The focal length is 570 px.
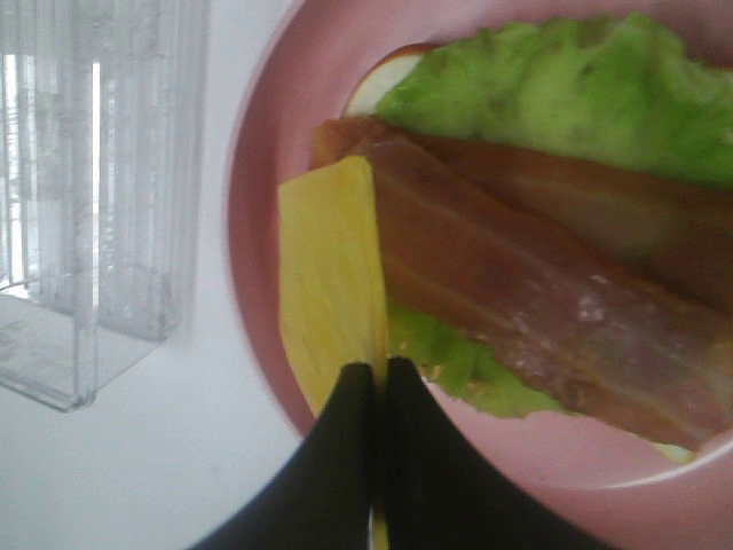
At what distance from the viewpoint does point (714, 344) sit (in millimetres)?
145

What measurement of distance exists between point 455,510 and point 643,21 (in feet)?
0.410

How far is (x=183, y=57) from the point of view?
22.9cm

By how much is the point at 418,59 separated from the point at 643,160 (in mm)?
67

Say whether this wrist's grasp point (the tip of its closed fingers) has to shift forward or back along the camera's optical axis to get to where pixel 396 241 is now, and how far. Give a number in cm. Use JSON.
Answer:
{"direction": "forward", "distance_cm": 5.3}

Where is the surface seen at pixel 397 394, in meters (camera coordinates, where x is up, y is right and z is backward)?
(-0.024, 0.005, -0.100)

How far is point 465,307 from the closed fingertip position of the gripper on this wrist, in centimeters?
6.1

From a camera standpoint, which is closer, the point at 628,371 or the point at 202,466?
the point at 628,371

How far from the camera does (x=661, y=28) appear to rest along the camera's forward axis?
13.8 cm

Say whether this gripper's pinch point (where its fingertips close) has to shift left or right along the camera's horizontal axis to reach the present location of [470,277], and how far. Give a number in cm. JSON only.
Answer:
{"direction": "right", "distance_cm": 2.5}

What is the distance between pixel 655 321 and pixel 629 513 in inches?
3.00

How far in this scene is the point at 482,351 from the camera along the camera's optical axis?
17.5 centimetres

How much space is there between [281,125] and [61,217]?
5.51 inches

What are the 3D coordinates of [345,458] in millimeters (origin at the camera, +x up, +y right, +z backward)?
(-29, -3, -81)

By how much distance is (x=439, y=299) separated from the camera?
0.169m

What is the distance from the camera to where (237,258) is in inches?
7.93

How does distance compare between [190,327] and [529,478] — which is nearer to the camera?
[529,478]

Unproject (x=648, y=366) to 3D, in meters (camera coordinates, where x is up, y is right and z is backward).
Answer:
(-0.029, 0.074, -0.152)

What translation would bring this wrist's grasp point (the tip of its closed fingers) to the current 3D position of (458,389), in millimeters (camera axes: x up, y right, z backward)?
(-3, 24, -62)

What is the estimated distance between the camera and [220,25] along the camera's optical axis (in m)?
0.221

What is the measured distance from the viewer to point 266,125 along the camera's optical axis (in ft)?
0.634

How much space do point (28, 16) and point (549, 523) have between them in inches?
11.27

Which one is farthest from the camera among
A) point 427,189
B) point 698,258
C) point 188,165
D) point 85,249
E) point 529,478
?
point 85,249

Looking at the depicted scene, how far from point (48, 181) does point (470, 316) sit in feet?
0.698

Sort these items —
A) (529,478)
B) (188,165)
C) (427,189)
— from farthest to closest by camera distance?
1. (188,165)
2. (529,478)
3. (427,189)

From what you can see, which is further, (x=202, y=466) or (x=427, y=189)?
(x=202, y=466)

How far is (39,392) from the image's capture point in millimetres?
228
